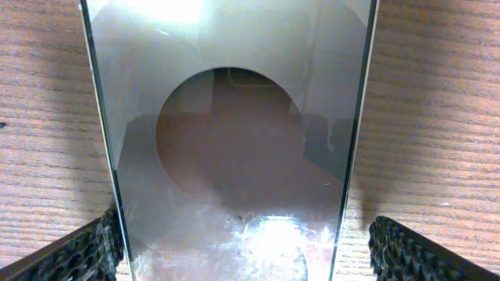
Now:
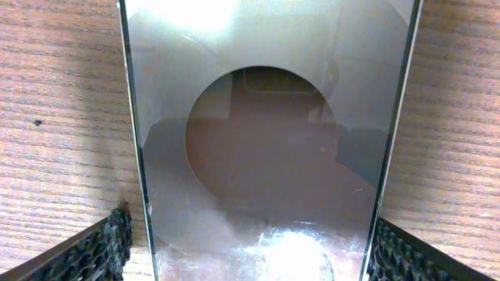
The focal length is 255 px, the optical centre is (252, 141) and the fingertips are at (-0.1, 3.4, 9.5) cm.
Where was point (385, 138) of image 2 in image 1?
[350, 133]
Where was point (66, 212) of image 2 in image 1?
[37, 215]
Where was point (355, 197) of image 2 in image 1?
[324, 191]
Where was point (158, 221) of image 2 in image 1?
[134, 220]
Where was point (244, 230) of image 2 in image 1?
[219, 227]
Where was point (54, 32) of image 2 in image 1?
[15, 31]
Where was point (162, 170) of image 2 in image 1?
[134, 170]
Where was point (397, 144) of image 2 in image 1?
[362, 139]
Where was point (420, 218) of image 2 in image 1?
[387, 209]
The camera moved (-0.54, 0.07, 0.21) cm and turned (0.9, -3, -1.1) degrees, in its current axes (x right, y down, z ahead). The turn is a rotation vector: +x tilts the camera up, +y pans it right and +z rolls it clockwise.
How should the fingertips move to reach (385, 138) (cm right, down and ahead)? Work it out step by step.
In image 1: (350, 133)
Lens distortion: small, but there's too little parallax to triangulate reliably
Depth by eye ≈ 8.2 cm
Right of the camera = (x - centre x) * depth / focal length = (385 - 252) * 8.2 / 255 = 4.3 cm
Down from the camera = (y - centre y) * depth / focal length = (138 - 141) * 8.2 / 255 = -0.1 cm
Offset = (right, down, depth) - fingertips = (4.3, -0.1, 8.2) - (-0.1, 3.4, 9.5) = (4.4, -3.5, -1.3) cm
Is that point where the fingertips would close? no
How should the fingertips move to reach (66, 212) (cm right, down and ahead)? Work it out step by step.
In image 1: (37, 215)
Lens distortion: small
With the camera's turn undone = (37, 215) rotated by (-0.9, 3, 1.1) degrees = (57, 212)
Parallax in x = 57 - 66 = -9 px, too small to triangulate
Depth by eye ≈ 9.6 cm
Right of the camera = (x - centre x) * depth / focal length = (66 - 252) * 9.6 / 255 = -7.0 cm
Down from the camera = (y - centre y) * depth / focal length = (212 - 141) * 9.6 / 255 = 2.7 cm
Offset = (right, down, depth) - fingertips = (-7.0, 2.7, 9.6) - (-0.1, 3.4, 9.5) = (-6.9, -0.7, 0.1) cm
Is that point where the fingertips would close? no
